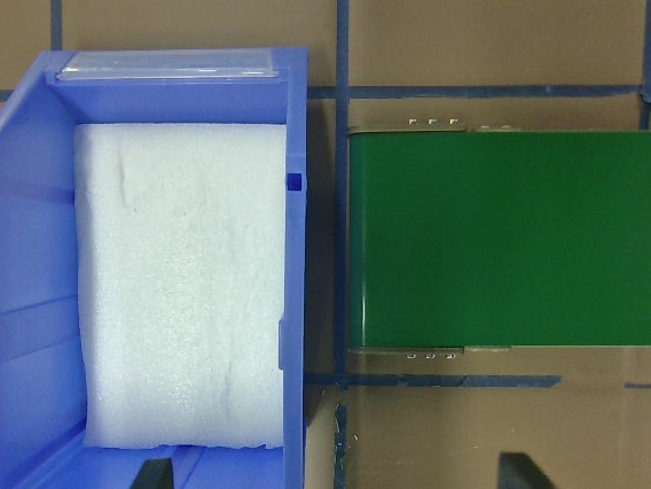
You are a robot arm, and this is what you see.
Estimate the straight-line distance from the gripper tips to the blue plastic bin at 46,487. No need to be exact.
12 inches
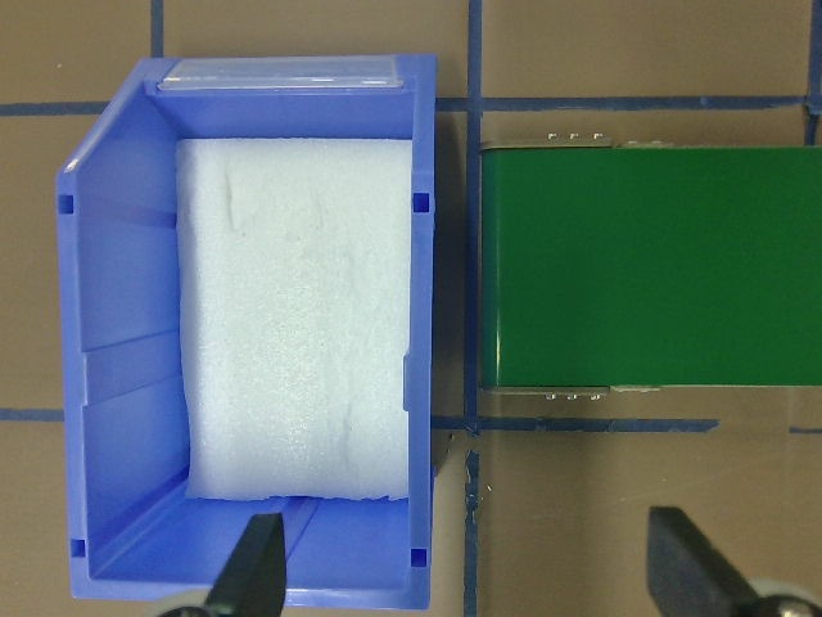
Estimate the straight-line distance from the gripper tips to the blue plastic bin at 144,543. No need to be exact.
12 inches
